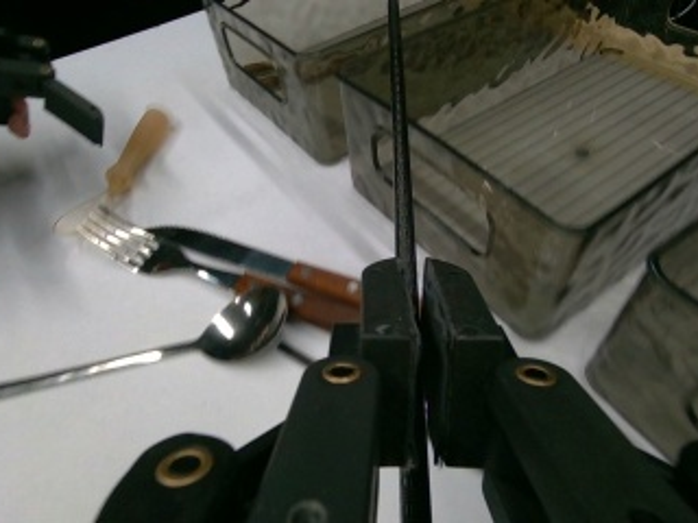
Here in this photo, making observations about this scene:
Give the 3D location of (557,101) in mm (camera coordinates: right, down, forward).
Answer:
(149, -115, 333)

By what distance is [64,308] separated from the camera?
26.1 cm

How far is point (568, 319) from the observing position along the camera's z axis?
21.9cm

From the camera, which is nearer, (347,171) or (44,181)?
(347,171)

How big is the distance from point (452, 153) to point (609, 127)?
0.604 feet

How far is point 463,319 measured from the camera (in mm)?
77

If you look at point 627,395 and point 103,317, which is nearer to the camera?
point 627,395

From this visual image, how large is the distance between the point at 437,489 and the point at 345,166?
201 mm

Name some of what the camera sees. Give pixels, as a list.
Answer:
- black chopstick [398, 140]

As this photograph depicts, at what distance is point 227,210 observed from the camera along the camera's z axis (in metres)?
0.296

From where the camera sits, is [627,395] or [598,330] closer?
[627,395]

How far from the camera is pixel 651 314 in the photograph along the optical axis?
0.149 meters

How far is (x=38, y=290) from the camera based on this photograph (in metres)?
0.272

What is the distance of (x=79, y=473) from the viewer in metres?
0.201

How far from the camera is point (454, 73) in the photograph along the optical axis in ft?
0.989

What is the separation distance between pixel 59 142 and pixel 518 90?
349 mm

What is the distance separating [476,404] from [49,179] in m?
0.362

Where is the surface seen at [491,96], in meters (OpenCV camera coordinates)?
(0.101, -0.117, 0.332)
